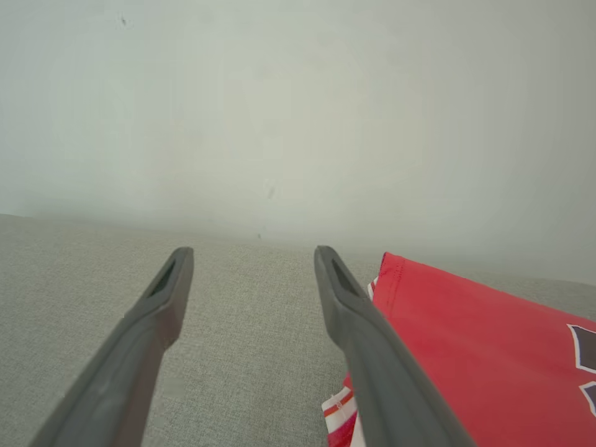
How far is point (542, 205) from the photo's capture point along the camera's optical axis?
39.8 cm

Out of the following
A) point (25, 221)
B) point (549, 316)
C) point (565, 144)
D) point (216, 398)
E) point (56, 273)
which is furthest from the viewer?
point (25, 221)

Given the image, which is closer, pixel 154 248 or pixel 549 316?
pixel 549 316

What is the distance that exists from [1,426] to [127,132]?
0.386 m

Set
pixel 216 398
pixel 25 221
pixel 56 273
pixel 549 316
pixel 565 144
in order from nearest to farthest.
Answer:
pixel 216 398 → pixel 549 316 → pixel 56 273 → pixel 565 144 → pixel 25 221

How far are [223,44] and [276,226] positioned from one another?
26.6 centimetres

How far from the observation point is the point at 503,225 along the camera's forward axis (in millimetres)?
423

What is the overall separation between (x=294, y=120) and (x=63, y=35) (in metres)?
0.336

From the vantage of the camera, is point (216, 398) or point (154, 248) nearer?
point (216, 398)

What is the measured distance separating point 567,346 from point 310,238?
1.058ft

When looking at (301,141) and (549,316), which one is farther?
(301,141)

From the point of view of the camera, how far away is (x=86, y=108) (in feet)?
1.392

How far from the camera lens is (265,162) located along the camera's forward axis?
42.9cm

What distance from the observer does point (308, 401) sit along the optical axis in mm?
208

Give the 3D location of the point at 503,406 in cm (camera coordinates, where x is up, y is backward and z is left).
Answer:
(-10.3, -18.0, -11.6)

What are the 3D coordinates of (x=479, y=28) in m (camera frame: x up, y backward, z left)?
(0.188, -0.304, -0.175)

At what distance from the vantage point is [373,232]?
0.466 m

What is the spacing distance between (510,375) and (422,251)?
0.916 feet

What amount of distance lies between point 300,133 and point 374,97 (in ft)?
0.316

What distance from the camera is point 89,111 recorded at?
426 mm

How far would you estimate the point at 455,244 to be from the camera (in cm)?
45.2

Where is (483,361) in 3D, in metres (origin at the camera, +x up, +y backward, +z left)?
(-0.089, -0.208, -0.119)

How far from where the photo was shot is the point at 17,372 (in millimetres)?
209
